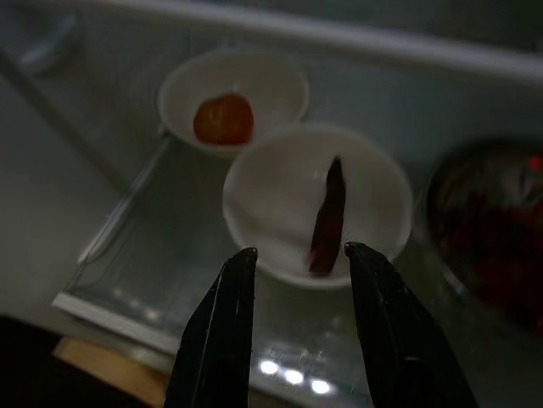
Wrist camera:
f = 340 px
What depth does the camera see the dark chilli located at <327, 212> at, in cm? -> ~28.1 cm
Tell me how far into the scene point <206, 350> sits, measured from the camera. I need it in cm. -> ~6.7 cm
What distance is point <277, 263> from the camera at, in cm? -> ~26.0 cm
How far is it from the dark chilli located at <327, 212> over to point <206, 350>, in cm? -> ~22.3 cm
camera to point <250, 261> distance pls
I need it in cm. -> ~9.5 cm
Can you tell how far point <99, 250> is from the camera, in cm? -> ~30.4 cm
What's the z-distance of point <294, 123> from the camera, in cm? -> ~32.9 cm
